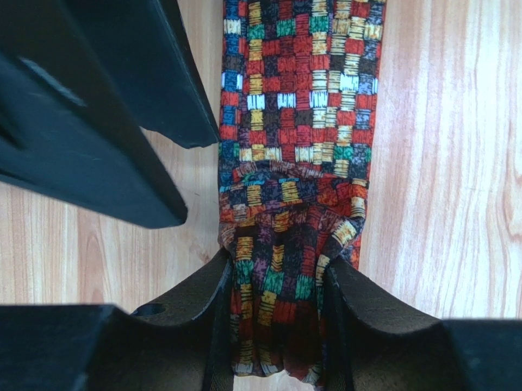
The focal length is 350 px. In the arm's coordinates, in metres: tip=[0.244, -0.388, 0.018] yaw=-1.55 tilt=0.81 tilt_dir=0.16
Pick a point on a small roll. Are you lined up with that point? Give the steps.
Small roll: at (290, 212)
Where the gripper would land if lowered vertically: (280, 243)
Gap right in the image ≈ 0.004 m
Gap up in the image ≈ 0.015 m
Image right, in the arm's axes = (cos(yaw), sin(yaw)) = (cos(-1.55), sin(-1.55)) = (0.021, -1.000)
Image up, in the arm's axes = (-sin(yaw), cos(yaw)) = (1.000, 0.021)
Move = gap right × image right + gap up × image up = 0.004 × (0.021, -1.000) + 0.015 × (1.000, 0.021) = (0.015, -0.004) m
New position = tip + move = (0.244, -0.388) + (0.015, -0.004) = (0.259, -0.392) m
Distance to move = √(0.015² + (-0.004)²) = 0.016 m
Lined up (within 0.02 m)? 0.016 < 0.02, so yes
